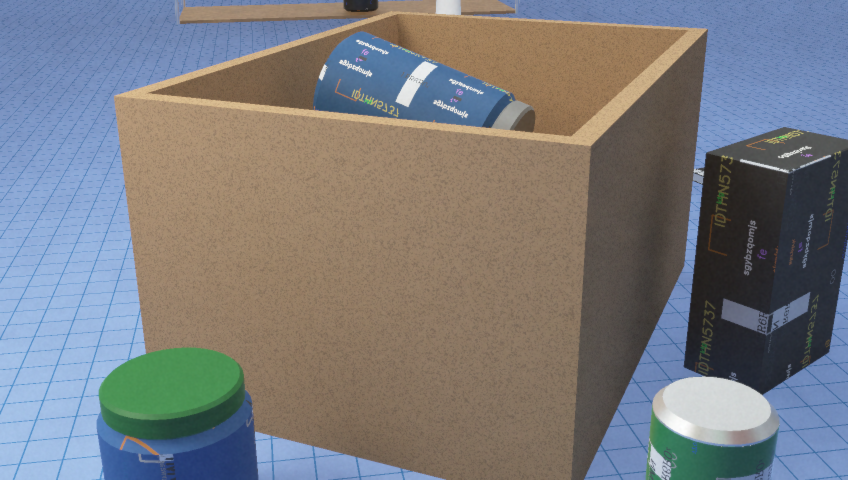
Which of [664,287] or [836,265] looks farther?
[664,287]

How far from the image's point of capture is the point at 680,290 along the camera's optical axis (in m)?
0.849

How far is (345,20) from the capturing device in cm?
235.9

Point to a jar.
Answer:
(177, 418)

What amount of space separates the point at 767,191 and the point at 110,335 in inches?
20.12

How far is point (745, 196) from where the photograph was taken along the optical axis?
0.643 metres

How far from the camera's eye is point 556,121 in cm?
89.0

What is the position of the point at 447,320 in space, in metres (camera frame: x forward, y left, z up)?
(0.549, -0.013, -0.046)

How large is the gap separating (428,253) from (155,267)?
19.8cm

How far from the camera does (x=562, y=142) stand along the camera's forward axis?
48.7cm

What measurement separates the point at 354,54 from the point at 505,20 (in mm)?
215

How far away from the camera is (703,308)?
2.268 ft

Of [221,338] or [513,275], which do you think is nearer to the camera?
[513,275]

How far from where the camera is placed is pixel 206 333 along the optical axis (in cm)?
62.8

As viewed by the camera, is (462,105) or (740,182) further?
(462,105)

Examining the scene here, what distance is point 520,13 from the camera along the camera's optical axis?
96.61 inches

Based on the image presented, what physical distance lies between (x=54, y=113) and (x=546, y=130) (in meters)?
0.903

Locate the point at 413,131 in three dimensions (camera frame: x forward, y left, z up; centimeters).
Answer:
(51.7, 0.6, 5.8)
